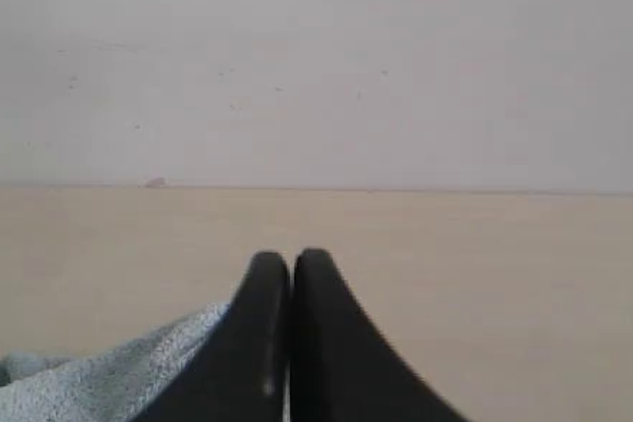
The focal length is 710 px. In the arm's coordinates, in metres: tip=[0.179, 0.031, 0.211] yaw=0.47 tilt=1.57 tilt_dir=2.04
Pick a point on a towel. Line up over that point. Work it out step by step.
Towel: at (55, 415)
Going straight down, the gripper lands: below the image
Offset right in the image ≈ -0.146 m
Offset up in the image ≈ 0.218 m
Image right, in the arm's axes = (cos(yaw), sin(yaw)) = (cos(0.47), sin(0.47)) = (0.892, 0.453)
Image up, in the arm's axes = (-sin(yaw), cos(yaw)) = (-0.453, 0.892)
Move = offset right × image right + offset up × image up = -0.146 × (0.892, 0.453) + 0.218 × (-0.453, 0.892) = (-0.229, 0.128) m
New position = tip + move = (0.179, 0.031) + (-0.229, 0.128) = (-0.050, 0.159) m
Distance to move = √((-0.229)² + 0.128²) = 0.262 m
Lined up before the move (within 0.02 m)? 0.262 ≥ 0.02, so no
